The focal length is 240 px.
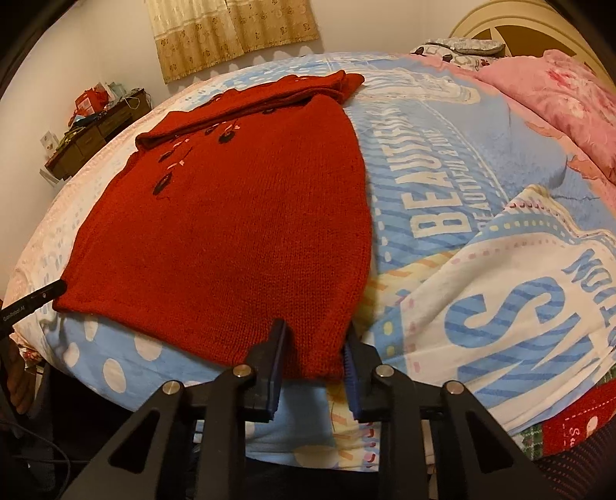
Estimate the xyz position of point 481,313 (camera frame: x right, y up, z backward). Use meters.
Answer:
(0.094, -0.027, -0.104)

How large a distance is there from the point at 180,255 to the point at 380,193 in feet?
0.46

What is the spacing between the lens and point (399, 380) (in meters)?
0.07

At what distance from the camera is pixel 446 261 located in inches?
4.73

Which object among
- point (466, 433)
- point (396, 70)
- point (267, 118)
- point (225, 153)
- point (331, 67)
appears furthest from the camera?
point (331, 67)

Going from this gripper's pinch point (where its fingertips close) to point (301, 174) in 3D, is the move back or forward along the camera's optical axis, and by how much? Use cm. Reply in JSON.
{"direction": "forward", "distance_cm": 3.0}

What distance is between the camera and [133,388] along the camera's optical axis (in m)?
0.12

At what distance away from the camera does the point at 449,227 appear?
0.13m

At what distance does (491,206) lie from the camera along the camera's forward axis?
132 millimetres

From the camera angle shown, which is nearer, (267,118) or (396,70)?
(267,118)

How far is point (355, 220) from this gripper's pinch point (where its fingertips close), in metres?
0.07

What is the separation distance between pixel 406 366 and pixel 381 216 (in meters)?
0.09

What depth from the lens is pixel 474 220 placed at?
12.9cm

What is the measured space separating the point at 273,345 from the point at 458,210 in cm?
14.2

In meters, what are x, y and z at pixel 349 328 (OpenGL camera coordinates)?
(0.018, -0.029, -0.105)

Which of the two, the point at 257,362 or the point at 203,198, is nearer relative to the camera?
the point at 257,362

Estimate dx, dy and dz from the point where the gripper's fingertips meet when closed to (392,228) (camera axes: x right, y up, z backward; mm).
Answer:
(49, 59, -8)

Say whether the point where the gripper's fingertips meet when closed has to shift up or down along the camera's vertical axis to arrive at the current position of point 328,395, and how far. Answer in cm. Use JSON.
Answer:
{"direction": "down", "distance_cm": 2.9}

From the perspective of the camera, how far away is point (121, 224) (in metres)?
0.17

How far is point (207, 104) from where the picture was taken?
1.307 ft

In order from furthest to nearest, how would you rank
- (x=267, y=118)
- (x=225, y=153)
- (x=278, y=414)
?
(x=267, y=118) → (x=225, y=153) → (x=278, y=414)

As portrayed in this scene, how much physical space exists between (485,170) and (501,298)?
11.5 cm

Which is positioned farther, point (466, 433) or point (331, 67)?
point (331, 67)

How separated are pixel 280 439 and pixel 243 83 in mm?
774

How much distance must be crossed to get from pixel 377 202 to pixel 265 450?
16.9cm

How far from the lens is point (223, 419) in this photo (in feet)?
0.17

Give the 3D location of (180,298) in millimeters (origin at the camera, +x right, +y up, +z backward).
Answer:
(-78, -20, -126)
